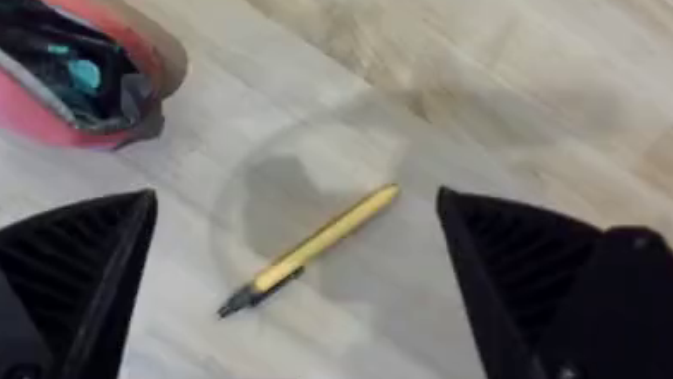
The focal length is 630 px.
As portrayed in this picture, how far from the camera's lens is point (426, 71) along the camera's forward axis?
16.41 inches

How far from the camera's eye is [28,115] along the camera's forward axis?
1.121 ft

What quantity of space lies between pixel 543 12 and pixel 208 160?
0.24 metres

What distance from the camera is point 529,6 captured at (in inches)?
16.21

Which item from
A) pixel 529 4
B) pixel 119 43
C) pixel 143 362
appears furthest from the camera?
pixel 143 362

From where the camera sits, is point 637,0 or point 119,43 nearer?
point 119,43

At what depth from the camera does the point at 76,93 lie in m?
0.38

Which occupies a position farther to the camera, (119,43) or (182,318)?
(182,318)

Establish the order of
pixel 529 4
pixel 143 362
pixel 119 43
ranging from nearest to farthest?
pixel 119 43 < pixel 529 4 < pixel 143 362

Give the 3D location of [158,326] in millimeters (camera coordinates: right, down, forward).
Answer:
(-125, 96, 437)

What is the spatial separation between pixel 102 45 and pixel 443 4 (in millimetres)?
220

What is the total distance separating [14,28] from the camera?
0.37m

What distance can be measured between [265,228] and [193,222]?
50mm

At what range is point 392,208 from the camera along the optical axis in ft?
1.41

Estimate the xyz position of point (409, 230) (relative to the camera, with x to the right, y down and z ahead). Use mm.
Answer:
(49, 28, 432)

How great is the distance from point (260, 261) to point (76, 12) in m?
0.20

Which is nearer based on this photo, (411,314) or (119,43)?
(119,43)

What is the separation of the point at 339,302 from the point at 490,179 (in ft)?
0.43

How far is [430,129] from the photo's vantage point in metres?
0.42

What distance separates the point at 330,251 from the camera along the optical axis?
433mm

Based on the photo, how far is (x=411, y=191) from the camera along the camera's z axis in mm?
428

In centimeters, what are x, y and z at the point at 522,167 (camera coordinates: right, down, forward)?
(12.3, -1.5, 42.7)

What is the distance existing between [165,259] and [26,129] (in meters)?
0.13
